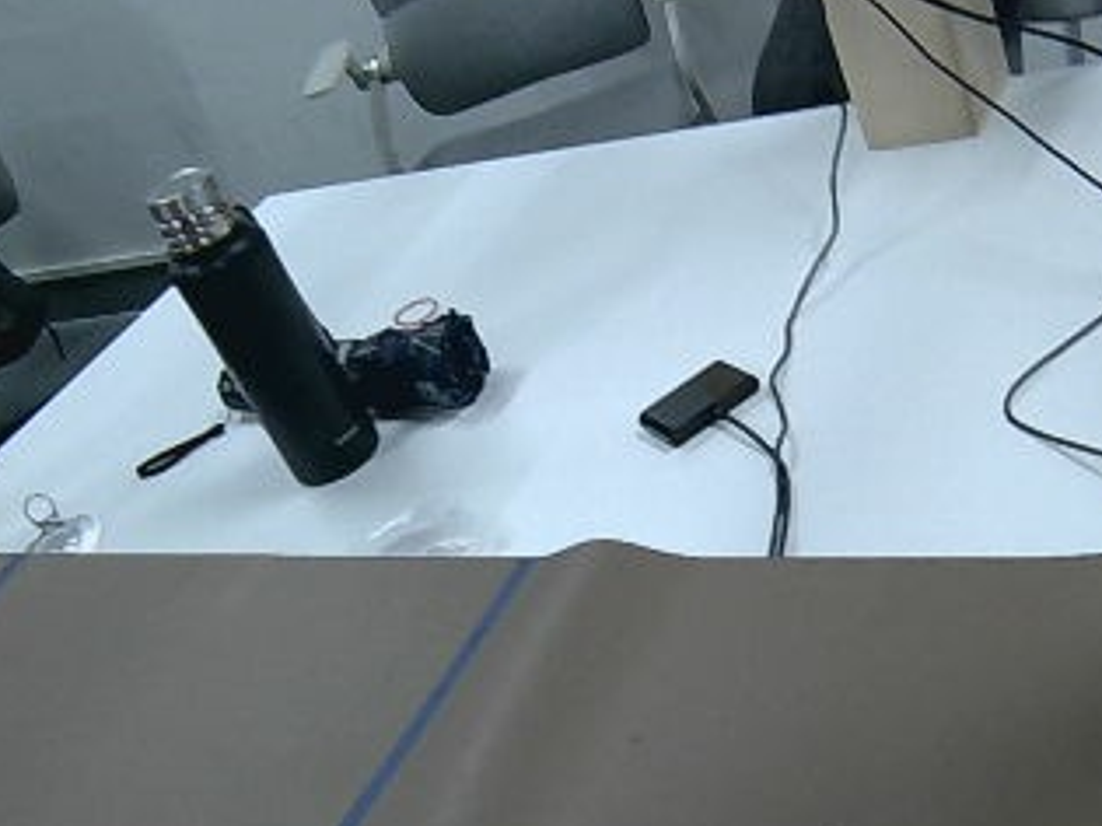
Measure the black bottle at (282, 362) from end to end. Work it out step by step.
Physical size ≈ 23.2 cm
Endpoints: (173, 180), (349, 474)
Apparent size = sqrt((349 - 173)^2 + (474 - 180)^2) = 343 px
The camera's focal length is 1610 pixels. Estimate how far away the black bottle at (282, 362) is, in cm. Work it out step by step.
Depth = focal length * physical size / apparent size = 1610 * 23.2 / 343 = 108.9 cm
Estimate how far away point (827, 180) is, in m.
1.260
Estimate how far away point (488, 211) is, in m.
1.450
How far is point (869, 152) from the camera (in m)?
1.269
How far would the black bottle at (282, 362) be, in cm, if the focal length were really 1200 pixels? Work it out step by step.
Depth = focal length * physical size / apparent size = 1200 * 23.2 / 343 = 81.2 cm
